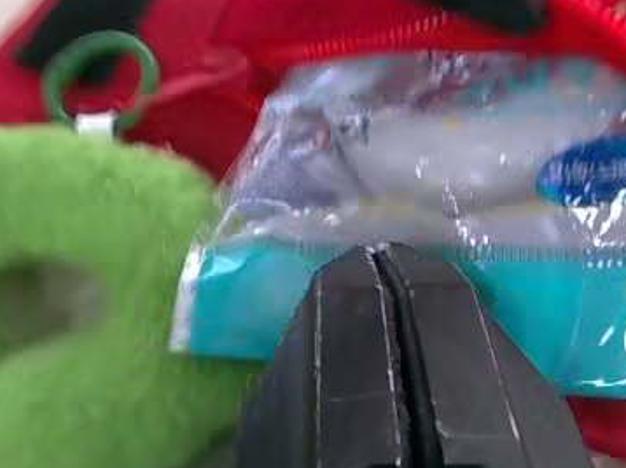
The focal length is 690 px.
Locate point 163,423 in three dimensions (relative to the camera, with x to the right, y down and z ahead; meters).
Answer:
(-0.022, 0.028, 0.102)

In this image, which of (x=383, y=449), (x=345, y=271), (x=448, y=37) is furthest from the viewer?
(x=448, y=37)

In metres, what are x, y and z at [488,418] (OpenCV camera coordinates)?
(0.015, 0.016, 0.060)

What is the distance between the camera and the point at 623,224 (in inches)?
3.71

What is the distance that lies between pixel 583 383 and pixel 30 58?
0.138 metres

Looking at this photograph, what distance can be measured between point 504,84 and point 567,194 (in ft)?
0.083

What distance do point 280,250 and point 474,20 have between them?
1.88 inches

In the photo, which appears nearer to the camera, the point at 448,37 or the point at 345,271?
the point at 345,271

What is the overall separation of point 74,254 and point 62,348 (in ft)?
0.051

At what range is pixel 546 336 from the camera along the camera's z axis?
92mm

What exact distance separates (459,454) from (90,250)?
0.244 ft

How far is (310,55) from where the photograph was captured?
13.9 cm

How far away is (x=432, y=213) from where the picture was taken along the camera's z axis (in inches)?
4.12

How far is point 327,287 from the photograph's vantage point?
7.8 centimetres

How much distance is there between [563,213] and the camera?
0.098 meters

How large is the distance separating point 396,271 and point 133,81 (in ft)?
0.293

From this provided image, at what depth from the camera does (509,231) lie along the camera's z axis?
99 millimetres

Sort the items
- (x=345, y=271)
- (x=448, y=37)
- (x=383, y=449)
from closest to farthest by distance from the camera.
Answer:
(x=383, y=449)
(x=345, y=271)
(x=448, y=37)

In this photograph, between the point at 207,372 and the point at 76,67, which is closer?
the point at 207,372

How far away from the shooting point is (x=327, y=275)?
0.272 ft

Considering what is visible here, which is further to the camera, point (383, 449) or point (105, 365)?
point (105, 365)

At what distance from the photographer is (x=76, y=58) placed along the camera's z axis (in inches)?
6.03

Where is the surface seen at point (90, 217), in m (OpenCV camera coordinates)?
(-0.036, -0.003, 0.110)
